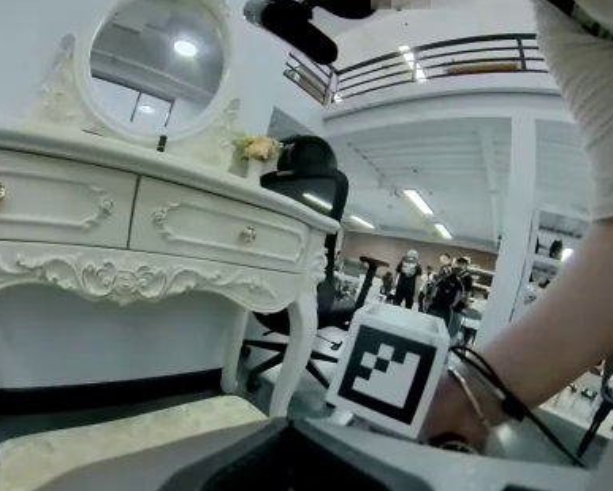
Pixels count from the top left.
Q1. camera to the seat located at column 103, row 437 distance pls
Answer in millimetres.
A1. 146 mm.

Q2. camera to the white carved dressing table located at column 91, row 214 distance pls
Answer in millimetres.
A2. 281 mm.

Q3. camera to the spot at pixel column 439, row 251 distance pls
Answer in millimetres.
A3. 5754 mm.

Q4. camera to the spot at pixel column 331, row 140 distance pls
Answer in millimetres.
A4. 3457 mm.

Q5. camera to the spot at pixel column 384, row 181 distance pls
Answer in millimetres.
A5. 4589 mm.

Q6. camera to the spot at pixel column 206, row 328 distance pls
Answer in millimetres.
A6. 862 mm.

